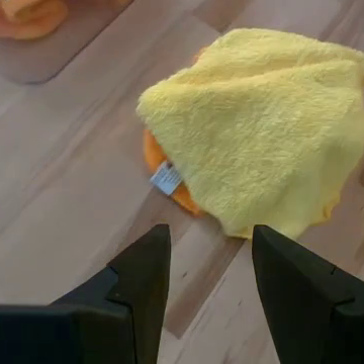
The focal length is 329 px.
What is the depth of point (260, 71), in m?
0.250
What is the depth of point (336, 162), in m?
0.248
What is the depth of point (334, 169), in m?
0.251
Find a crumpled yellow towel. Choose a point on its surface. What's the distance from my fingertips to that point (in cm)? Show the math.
Where the fingertips would meet: at (215, 242), depth ≈ 11.0 cm
Crumpled yellow towel: at (265, 120), depth ≈ 23.5 cm
Forward = object depth − fingertip depth = 23.5 − 11.0 = 12.5 cm
Right of the fingertips ≈ 4.7 cm
Down from the fingertips ≈ -6.5 cm
Total distance = √(forward² + right² + down²) = √(12.5² + 4.7² + (-6.5)²) = 14.9 cm
